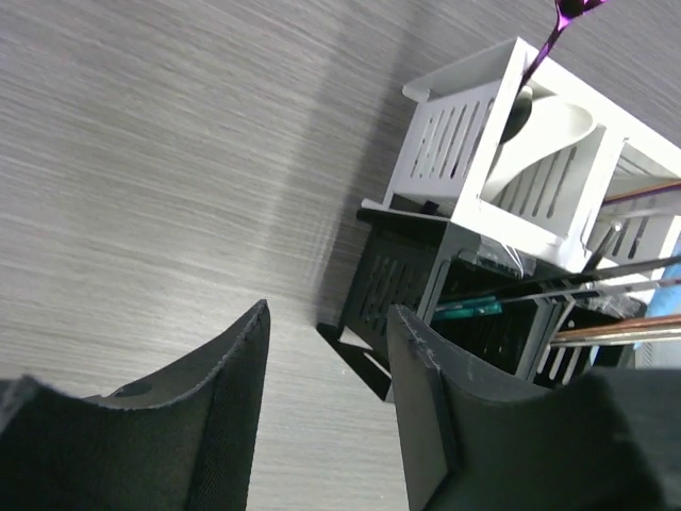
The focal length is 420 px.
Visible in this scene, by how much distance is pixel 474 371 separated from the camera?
84 mm

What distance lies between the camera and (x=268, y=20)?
30.1 centimetres

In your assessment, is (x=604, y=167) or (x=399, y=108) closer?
(x=604, y=167)

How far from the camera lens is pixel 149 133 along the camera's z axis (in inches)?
11.24

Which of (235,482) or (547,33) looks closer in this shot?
(235,482)

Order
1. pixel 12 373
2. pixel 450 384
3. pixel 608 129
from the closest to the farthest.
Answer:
pixel 450 384, pixel 608 129, pixel 12 373

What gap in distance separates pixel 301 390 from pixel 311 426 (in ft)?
0.12

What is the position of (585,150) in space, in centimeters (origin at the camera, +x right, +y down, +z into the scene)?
(15.9, -7.0, 27.0)

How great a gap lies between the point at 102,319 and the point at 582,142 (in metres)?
0.35

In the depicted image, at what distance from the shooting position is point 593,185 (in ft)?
0.87

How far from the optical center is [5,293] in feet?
0.89

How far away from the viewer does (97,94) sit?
27.1 cm

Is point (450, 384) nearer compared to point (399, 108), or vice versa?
point (450, 384)

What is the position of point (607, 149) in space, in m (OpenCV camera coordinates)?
(0.168, -0.068, 0.262)

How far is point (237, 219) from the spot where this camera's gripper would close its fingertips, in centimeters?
18.8

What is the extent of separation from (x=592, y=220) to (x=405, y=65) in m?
0.19

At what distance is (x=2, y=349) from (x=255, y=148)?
219 mm

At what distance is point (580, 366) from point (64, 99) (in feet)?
1.38

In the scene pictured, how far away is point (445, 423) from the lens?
0.07 meters

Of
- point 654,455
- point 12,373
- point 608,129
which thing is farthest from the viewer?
point 12,373

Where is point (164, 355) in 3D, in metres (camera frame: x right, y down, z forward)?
(-0.133, 0.073, 0.312)

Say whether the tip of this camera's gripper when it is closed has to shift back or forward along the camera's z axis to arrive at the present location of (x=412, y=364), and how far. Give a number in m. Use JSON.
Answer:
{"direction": "back", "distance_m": 0.056}

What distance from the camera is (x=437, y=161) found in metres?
0.28

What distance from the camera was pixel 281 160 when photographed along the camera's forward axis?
1.051 ft

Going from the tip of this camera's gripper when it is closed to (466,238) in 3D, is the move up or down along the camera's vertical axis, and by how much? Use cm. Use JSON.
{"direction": "up", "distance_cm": 2.9}

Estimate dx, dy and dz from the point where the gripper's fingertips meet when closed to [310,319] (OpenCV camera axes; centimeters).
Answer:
(-2.3, 3.4, 20.0)
